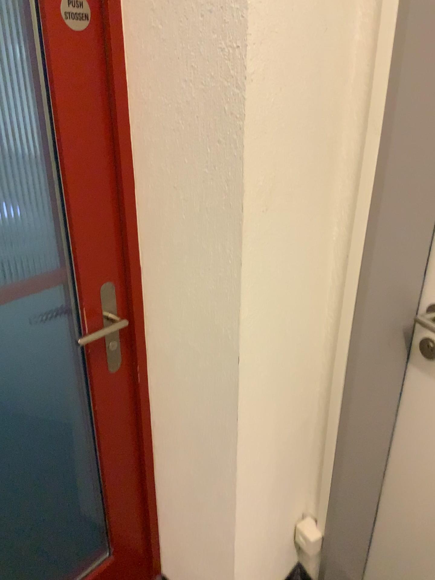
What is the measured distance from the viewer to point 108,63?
0.91 meters

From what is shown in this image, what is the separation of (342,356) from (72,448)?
1.42m

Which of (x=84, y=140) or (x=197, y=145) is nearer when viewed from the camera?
(x=197, y=145)

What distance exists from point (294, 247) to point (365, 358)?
12.5 inches

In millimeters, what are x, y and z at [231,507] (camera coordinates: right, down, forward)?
(34, 524, 1134)

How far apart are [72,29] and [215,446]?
34.9 inches

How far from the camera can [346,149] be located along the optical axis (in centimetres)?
102

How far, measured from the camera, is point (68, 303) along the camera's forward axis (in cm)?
108

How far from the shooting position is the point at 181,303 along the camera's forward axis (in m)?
1.02

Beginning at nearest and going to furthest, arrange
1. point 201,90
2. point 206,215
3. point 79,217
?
point 201,90
point 206,215
point 79,217

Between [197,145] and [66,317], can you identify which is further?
[66,317]

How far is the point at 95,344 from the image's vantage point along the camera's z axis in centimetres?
110

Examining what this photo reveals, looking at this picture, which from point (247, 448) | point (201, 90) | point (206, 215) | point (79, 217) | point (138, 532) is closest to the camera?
point (201, 90)

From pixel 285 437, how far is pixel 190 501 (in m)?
0.30

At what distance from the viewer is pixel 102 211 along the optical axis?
1006 mm

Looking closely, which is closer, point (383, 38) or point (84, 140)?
point (383, 38)

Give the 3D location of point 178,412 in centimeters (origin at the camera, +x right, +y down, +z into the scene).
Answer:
(-9, 31, 116)

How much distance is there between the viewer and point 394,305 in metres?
1.08

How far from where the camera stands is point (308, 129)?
2.96ft

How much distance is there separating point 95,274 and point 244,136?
0.46 metres

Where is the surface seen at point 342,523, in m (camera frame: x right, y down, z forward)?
(0.35, 0.66, 1.33)

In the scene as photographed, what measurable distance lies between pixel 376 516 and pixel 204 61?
1.27 meters

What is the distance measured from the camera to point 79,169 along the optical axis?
3.08 feet
